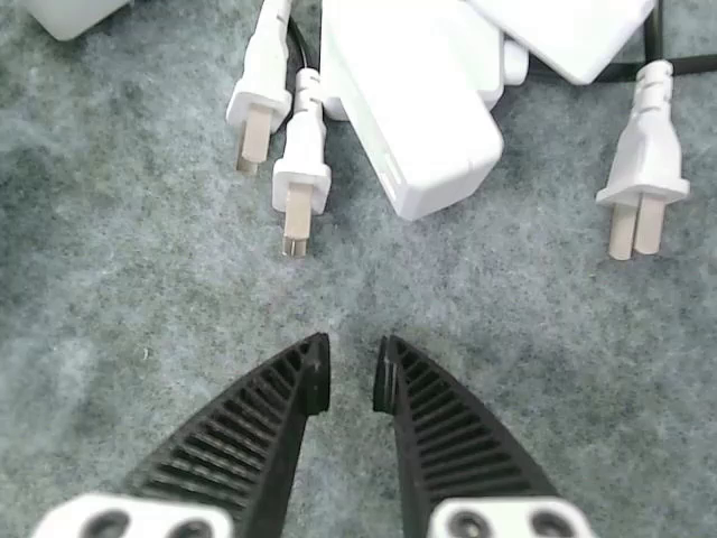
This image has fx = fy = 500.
Guess how far the white outlet block at x=416, y=102 is from the lens. Roughly is fine.
Answer: Approximately 11 cm
How far from the camera would you say point x=303, y=102 is? Roughly is fine.
Answer: Approximately 14 cm
How far is it from the white outlet block at x=416, y=102 over to point x=504, y=195? Roughly is fine.
Answer: Approximately 5 cm
